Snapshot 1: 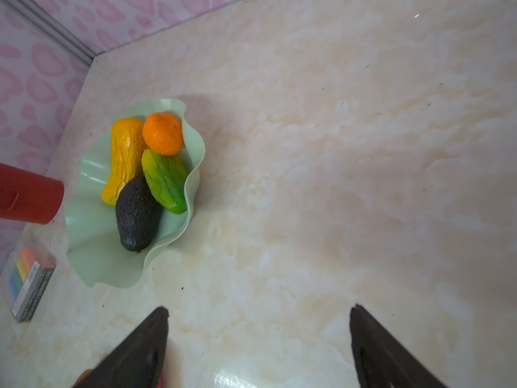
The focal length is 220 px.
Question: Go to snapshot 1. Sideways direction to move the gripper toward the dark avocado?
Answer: Left

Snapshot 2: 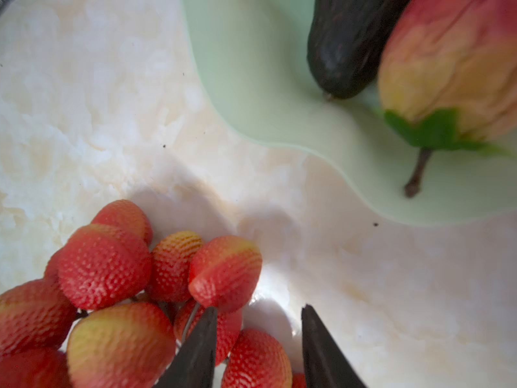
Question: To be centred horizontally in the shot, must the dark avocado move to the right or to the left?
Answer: Left

